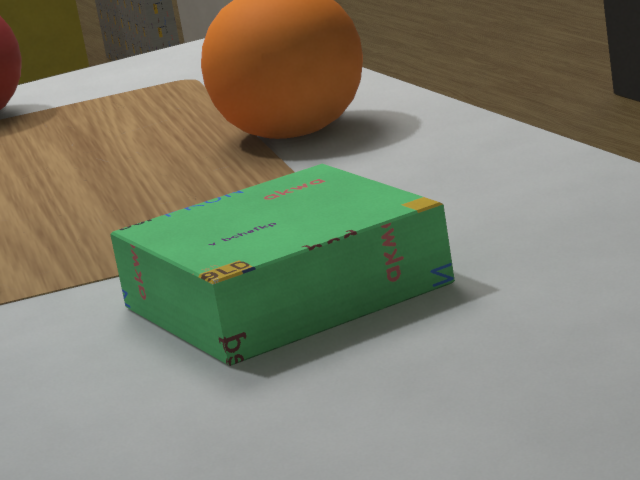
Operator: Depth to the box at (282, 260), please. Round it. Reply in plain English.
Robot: Around 22 inches.
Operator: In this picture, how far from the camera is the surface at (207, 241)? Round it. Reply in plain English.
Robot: It's 23 inches away.
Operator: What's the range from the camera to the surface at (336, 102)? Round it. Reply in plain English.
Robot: Estimated at 30 inches.
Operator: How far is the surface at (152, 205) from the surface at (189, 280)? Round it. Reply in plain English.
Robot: 7 inches
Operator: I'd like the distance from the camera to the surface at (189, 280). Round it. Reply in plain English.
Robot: Approximately 22 inches.
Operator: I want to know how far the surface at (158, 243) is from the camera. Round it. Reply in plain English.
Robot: The depth is 23 inches.
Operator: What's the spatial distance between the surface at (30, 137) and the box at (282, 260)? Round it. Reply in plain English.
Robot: Approximately 13 inches.
